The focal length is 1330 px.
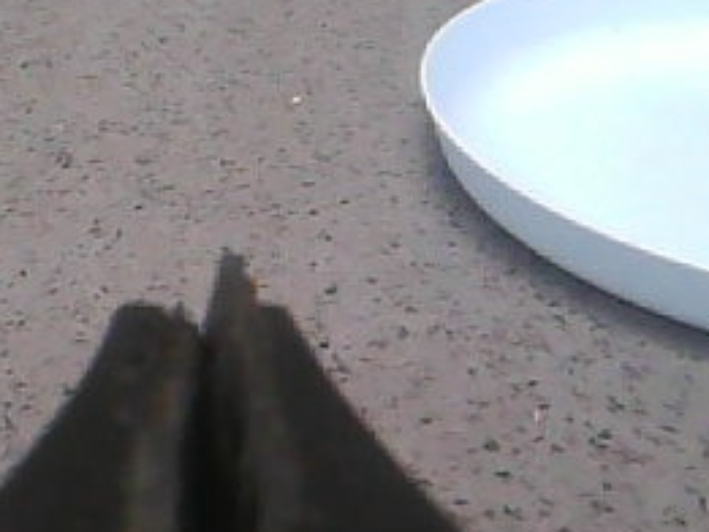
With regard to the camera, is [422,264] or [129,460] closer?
[129,460]

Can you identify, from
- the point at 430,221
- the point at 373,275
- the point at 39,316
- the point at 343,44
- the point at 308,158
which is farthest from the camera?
the point at 343,44

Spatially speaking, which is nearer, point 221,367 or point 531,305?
point 221,367

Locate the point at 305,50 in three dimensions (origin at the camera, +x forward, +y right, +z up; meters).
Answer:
(0.399, -0.014, 0.065)

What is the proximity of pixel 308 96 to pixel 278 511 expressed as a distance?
292 millimetres

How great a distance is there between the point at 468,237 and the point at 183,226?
0.07 meters

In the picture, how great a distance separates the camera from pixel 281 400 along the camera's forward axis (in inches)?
3.92

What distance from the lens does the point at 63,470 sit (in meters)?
0.09

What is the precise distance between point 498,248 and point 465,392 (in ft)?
0.18

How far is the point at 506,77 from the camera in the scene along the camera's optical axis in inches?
14.58

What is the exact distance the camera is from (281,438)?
94mm

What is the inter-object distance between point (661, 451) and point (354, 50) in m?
0.19

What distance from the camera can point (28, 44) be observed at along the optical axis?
1.290ft

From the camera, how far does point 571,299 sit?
28.8 centimetres

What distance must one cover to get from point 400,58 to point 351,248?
0.11 metres

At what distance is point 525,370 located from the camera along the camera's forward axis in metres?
0.27

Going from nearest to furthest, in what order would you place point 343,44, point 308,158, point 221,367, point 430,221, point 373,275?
1. point 221,367
2. point 373,275
3. point 430,221
4. point 308,158
5. point 343,44

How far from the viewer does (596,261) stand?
0.924ft

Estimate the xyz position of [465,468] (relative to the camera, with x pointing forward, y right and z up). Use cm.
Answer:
(23.9, 1.9, -3.4)

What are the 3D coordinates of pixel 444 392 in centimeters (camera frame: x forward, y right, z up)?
(25.8, 1.6, -2.3)

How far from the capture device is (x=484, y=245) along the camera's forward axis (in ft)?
1.00

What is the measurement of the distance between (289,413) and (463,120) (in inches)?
9.96
